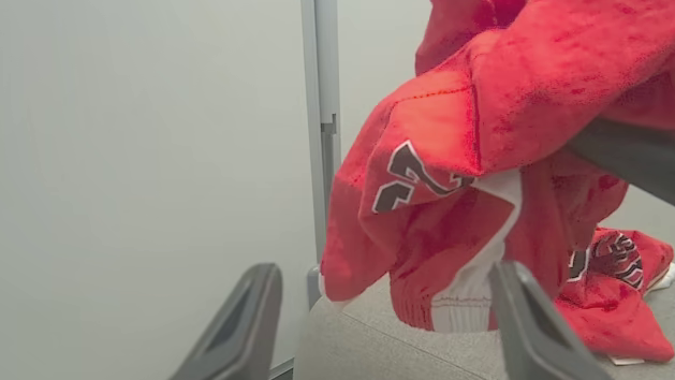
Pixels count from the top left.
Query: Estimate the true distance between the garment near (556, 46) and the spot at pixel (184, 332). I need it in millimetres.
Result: They're about 724 millimetres apart.
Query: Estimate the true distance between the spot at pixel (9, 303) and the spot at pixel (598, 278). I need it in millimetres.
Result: They're about 605 millimetres apart.
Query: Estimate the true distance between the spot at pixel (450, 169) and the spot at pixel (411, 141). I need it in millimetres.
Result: They're about 13 millimetres apart.
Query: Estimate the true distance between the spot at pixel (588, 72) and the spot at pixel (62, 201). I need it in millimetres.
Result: They're about 609 millimetres apart.
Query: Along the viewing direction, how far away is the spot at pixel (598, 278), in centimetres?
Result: That's 43.1 centimetres.
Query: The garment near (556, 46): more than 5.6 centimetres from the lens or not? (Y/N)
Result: Y
